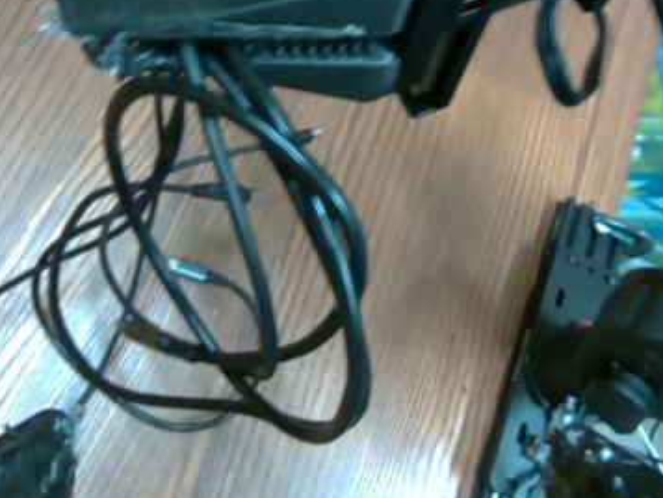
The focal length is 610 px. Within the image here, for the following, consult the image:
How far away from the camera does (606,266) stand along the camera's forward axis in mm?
510

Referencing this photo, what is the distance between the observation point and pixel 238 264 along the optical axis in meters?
0.45

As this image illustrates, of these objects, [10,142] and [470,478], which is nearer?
[10,142]

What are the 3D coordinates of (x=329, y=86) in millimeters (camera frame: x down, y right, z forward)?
(-43, -1, 158)

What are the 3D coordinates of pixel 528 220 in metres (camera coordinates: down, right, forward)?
(-0.025, 0.170, 0.526)

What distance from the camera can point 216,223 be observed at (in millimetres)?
448

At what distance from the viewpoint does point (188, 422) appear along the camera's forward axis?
16.07 inches

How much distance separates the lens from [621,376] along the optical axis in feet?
1.12

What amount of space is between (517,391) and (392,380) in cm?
9.2

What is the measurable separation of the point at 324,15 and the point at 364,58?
0.02 metres

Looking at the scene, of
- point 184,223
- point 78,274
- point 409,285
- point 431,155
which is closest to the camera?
point 78,274

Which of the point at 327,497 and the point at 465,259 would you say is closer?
the point at 327,497

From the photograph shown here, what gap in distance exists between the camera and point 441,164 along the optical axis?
515 millimetres

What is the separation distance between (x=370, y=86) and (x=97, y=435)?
0.33 meters

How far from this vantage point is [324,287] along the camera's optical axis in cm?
46.0

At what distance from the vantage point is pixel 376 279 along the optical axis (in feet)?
1.55

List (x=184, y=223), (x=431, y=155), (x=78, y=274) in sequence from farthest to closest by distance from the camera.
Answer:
1. (x=431, y=155)
2. (x=184, y=223)
3. (x=78, y=274)

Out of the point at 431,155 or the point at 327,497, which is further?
the point at 431,155

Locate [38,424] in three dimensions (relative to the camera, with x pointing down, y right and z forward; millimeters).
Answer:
(25, -42, 86)

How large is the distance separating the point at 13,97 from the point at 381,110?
28.5 cm

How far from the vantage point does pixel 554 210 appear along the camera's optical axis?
53.6cm

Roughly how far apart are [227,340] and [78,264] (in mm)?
115
